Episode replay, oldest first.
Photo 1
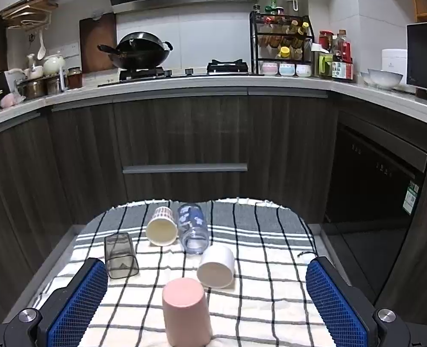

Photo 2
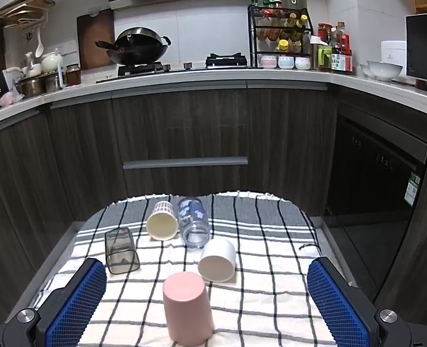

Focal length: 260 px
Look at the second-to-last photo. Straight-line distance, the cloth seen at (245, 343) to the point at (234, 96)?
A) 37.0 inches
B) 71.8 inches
A) 37.0 inches
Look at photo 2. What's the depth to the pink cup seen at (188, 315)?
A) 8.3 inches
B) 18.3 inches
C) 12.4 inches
C) 12.4 inches
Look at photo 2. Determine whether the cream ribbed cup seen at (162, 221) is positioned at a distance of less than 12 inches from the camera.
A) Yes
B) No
B) No
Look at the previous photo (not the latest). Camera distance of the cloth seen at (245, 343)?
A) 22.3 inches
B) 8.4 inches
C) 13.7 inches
C) 13.7 inches
